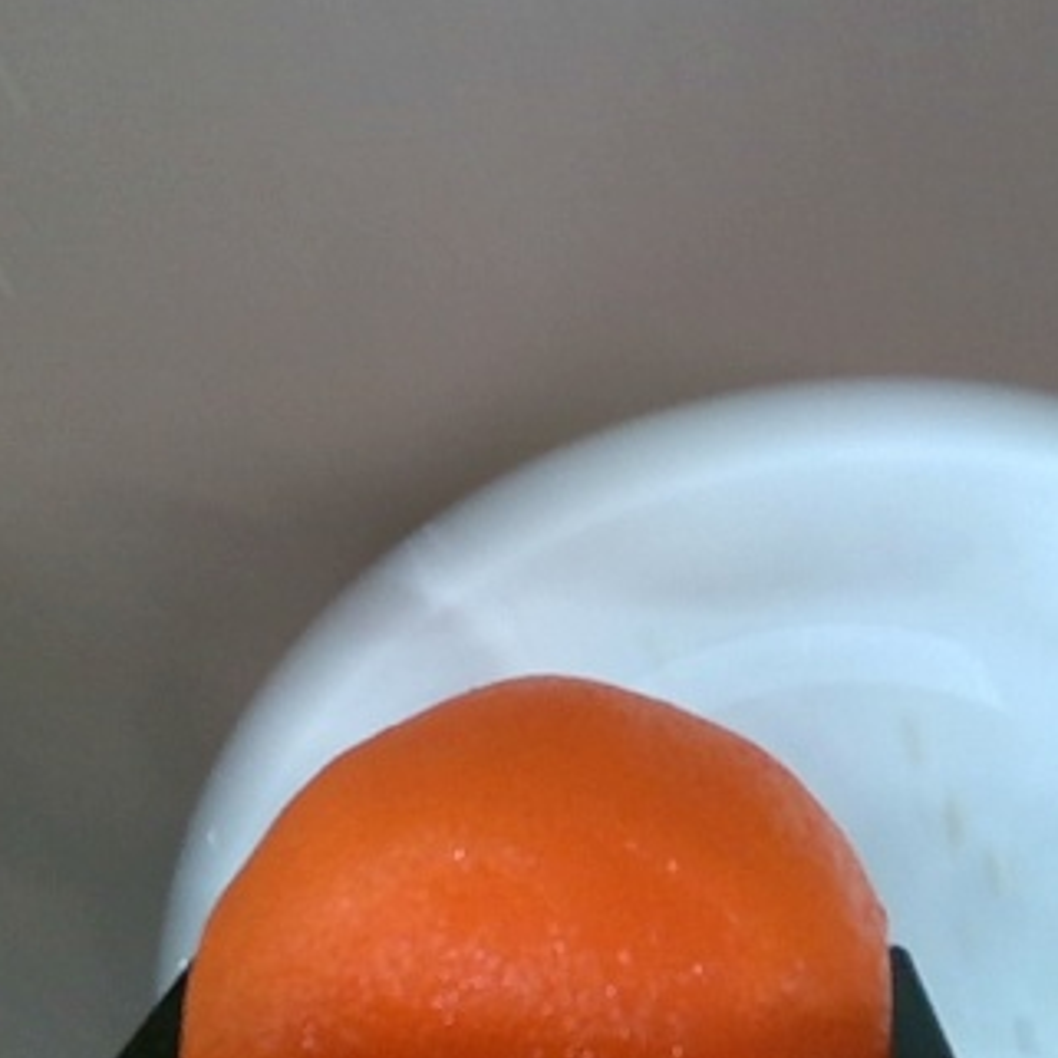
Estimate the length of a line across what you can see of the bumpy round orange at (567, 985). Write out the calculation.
Real size ~ 6.6 cm
Opposite edges: (192, 985), (888, 985)
Apparent size = 888 - 192 = 696 px
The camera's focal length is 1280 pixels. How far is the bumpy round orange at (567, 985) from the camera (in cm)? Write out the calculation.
Depth = focal length * real size / apparent size = 1280 * 6.6 / 696 = 12.1 cm
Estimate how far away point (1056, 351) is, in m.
0.227
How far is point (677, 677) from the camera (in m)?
0.237
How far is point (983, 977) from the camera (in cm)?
25.8
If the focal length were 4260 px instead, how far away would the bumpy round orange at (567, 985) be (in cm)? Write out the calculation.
Depth = focal length * real size / apparent size = 4260 * 6.6 / 696 = 40.4 cm
